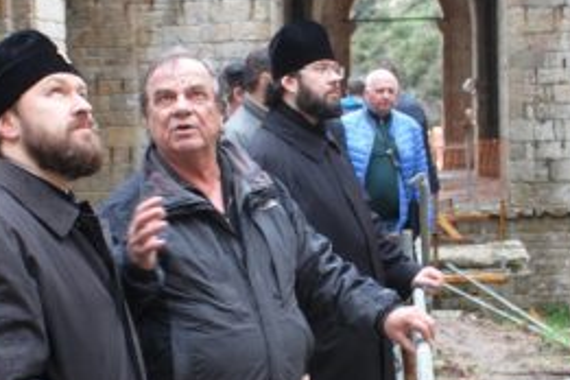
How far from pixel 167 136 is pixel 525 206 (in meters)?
12.7

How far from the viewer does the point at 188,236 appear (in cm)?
335

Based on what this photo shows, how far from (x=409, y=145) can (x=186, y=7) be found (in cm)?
851

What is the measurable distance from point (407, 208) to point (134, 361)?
15.6ft

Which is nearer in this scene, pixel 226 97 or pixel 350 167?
pixel 350 167

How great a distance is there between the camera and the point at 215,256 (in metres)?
3.36

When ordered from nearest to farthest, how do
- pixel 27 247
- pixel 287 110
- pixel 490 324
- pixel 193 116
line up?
pixel 27 247 → pixel 193 116 → pixel 287 110 → pixel 490 324

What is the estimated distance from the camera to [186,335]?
3.25 meters

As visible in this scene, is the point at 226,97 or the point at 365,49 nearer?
the point at 226,97

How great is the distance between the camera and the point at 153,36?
51.3 ft

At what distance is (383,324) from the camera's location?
382cm

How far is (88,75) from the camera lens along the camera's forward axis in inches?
613

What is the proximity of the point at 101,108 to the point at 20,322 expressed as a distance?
13.2 metres

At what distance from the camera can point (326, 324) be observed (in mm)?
4076

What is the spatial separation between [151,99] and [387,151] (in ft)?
12.5

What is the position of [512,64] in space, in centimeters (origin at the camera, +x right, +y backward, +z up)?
(280, -1559, 155)

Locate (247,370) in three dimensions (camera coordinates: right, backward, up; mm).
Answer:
(-96, -3287, -469)

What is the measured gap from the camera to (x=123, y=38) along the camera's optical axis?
51.3 ft

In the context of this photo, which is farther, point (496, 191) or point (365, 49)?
point (365, 49)

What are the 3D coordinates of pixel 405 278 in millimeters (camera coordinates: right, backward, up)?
(422, -4436, -311)

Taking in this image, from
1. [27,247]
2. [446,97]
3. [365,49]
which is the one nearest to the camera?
[27,247]

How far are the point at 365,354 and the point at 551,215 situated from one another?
11.9 metres

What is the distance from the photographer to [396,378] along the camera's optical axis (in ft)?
14.4
